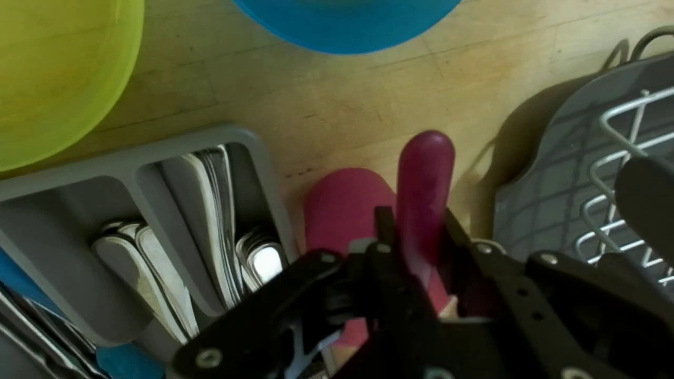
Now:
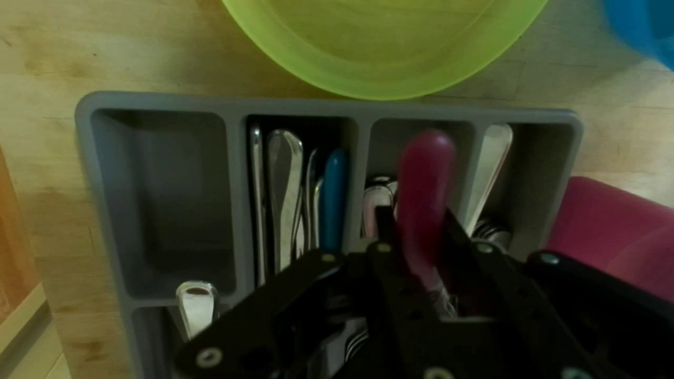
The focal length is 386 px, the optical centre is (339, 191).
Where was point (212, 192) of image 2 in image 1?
out of view
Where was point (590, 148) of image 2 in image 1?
[343, 125]
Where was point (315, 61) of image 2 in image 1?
out of view
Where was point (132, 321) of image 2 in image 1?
out of view
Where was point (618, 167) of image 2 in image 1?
[389, 133]
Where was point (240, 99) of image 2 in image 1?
out of view
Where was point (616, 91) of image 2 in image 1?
[340, 59]
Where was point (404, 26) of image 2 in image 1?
[18, 67]
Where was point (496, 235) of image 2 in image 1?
[260, 248]
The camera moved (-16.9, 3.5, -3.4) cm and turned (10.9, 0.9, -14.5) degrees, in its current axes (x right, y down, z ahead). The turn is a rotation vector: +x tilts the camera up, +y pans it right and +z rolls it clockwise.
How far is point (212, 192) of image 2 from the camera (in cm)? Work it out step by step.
Match in image 1: out of view, so can't triangulate
Depth ≈ 24.3 cm
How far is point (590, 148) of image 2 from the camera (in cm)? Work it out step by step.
Match in image 1: (343, 125)
Lens distortion: small
Corrected for the turn = (343, 125) rotated by (-10.9, -0.9, 14.5) degrees = (344, 201)
Parallax in x = 344 - 590 = -246 px
Pixels from centre = 344 - 339 = 5 px
Depth = (focal length × move right - pixels from centre × move ahead) / parallax = (386 × (-16.9) - 5 × (-3.4)) / (-246) = (-6523.4 - (-17)) / (-246) = -6506.4 / (-246) = 26.4 cm
